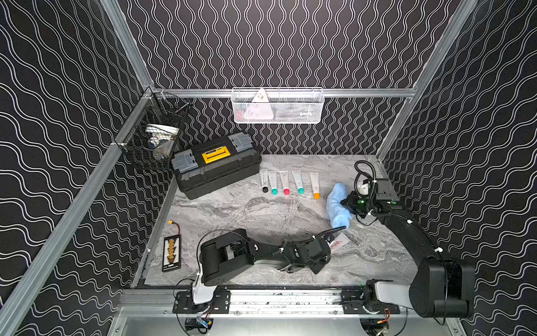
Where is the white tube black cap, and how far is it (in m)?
(264, 172), 1.134 m
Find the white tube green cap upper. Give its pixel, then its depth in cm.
(272, 175), 112.0 cm
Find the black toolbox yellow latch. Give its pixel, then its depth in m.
(221, 163), 0.971 m
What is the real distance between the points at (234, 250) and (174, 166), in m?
0.591
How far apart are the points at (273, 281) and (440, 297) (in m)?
0.536
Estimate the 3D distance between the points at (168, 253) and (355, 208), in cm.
76.3
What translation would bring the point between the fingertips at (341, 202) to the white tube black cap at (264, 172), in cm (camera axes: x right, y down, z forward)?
-33.0, -13.0, 25.3
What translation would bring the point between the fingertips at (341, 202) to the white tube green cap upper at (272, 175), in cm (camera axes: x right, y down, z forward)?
-28.5, -11.3, 23.9
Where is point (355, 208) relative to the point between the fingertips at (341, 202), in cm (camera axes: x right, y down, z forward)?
1.4, 0.9, -11.0
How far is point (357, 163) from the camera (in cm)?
70.5
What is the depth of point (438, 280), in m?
0.416
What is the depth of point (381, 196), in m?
0.671
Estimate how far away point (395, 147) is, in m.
1.130
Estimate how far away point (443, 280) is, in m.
0.416
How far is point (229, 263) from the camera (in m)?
0.467
